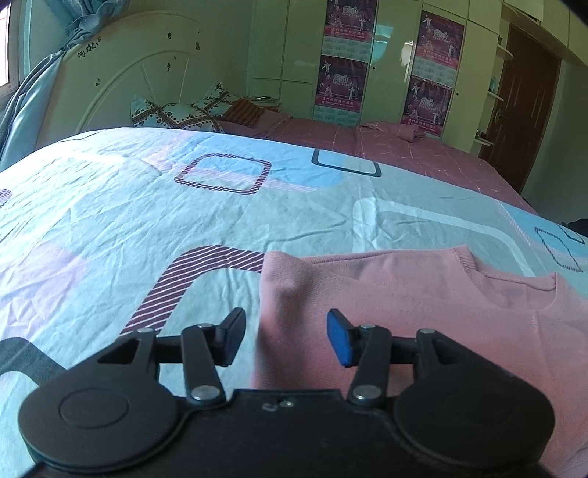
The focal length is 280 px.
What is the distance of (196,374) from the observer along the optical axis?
0.066m

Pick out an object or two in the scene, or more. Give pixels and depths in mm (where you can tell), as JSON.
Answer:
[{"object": "brown door", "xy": [524, 111]}, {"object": "pink sweater", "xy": [422, 304], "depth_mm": 194}, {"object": "patterned bedsheet", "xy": [184, 221], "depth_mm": 247}, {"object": "white headboard", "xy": [140, 88], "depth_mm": 850}]

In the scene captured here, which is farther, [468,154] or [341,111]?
[341,111]

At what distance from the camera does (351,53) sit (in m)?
1.734

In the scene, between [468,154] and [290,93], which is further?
[290,93]

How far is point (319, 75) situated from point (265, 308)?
7.495 feet

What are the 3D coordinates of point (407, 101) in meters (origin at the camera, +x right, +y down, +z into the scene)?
(0.994, -1.232, 1.876)

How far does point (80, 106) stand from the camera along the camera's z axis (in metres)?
0.601

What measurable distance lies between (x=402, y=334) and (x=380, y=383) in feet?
0.407

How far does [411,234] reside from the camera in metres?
0.275

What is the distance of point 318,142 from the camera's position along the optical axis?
1345 mm

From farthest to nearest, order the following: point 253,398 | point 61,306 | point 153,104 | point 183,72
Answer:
1. point 183,72
2. point 153,104
3. point 61,306
4. point 253,398

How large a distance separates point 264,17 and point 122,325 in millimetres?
2442

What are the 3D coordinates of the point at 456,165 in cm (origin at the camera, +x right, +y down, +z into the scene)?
(93.3, -46.7, 125.3)

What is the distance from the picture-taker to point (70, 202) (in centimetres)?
24.5

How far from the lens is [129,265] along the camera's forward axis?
0.196 metres

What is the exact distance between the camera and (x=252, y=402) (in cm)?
5.7

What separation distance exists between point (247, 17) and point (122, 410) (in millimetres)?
2442
